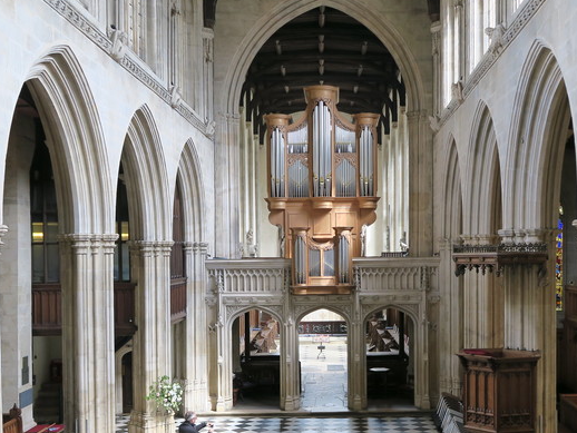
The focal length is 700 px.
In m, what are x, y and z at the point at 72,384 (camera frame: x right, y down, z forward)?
(-3.48, 2.73, 11.40)

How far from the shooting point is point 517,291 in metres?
10.8

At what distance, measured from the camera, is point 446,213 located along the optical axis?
18.0 metres

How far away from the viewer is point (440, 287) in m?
18.5

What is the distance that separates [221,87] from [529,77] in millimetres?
11707

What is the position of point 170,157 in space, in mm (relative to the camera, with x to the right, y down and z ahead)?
(-2559, -1274, 15711)

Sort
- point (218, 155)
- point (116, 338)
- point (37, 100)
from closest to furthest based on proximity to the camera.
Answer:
point (37, 100)
point (116, 338)
point (218, 155)

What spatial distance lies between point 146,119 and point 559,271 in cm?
1356

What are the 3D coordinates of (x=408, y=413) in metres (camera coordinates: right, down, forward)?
(3.22, 5.30, 18.30)

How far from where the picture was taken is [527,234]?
10.8 m

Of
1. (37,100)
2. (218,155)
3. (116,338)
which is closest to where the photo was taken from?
(37,100)

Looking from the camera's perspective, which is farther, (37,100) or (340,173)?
(340,173)

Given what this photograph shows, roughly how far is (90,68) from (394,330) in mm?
25054

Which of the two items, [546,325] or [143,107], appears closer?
[546,325]

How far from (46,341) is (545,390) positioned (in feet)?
49.3

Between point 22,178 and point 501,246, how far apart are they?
11.0 m

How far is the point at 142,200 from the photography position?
48.3 ft

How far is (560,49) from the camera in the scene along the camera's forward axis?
8.52 metres

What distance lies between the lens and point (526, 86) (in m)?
10.2

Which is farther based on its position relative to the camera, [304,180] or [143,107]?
[304,180]

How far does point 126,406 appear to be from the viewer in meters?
20.4

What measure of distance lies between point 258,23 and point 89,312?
11.4 meters

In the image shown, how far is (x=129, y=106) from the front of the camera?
42.4 feet
